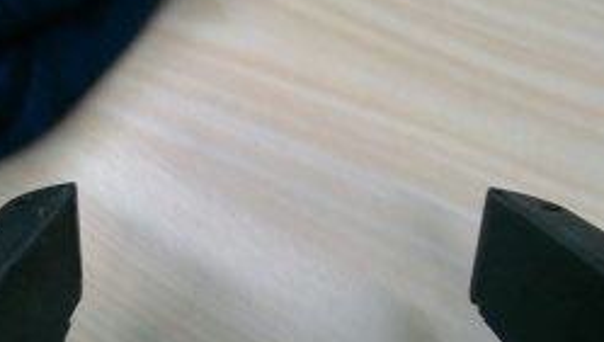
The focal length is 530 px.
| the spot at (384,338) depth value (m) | 0.122 |
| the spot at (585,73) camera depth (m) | 0.167 |
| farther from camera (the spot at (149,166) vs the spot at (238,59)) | spot at (238,59) |
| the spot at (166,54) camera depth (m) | 0.157 |
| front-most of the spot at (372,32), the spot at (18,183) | spot at (18,183) |
